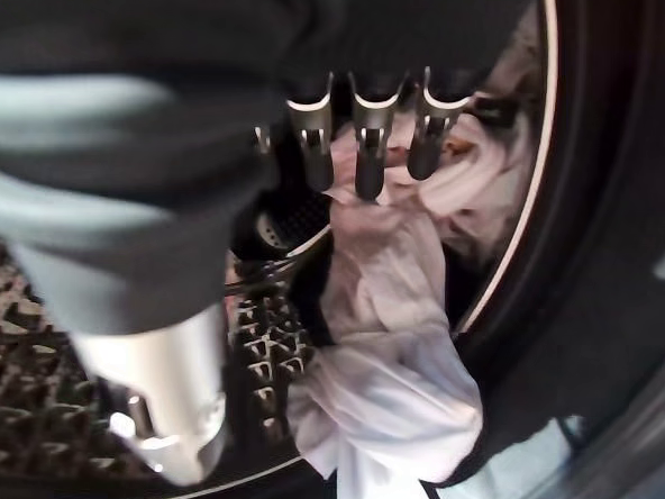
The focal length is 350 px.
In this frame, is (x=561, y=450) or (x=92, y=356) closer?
(x=92, y=356)

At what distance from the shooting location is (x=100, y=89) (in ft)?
0.14

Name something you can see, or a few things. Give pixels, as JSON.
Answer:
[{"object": "pale cloth", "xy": [398, 366]}]

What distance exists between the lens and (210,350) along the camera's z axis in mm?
75

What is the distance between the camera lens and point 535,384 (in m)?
0.17

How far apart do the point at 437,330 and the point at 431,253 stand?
0.06 metres

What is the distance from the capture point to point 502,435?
0.18 meters

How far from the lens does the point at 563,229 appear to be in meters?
0.17

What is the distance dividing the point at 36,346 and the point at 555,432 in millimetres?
377

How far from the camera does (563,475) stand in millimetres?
152

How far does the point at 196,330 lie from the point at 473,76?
0.315ft

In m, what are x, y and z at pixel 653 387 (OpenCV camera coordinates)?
(0.122, 0.052, 0.133)

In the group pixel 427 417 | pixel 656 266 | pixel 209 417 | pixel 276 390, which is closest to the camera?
pixel 209 417

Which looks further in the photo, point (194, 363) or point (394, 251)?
point (394, 251)

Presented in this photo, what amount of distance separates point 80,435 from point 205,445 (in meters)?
0.27

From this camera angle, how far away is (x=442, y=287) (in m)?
0.25

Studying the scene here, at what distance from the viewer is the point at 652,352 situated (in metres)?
0.14

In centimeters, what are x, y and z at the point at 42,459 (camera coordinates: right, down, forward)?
(-20.8, 15.0, 24.0)
